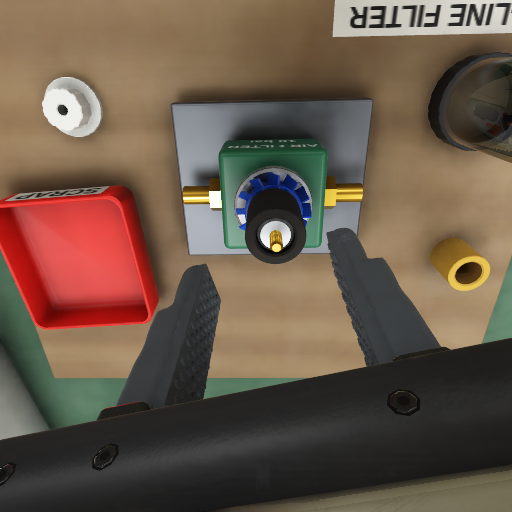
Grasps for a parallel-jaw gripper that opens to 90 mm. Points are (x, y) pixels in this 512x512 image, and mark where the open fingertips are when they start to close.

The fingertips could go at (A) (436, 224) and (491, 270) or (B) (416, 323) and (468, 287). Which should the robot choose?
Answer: A

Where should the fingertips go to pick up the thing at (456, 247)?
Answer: [[426, 279], [481, 235]]

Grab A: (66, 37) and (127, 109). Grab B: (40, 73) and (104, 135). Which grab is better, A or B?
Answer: B

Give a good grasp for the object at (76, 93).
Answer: [[37, 110], [107, 105]]

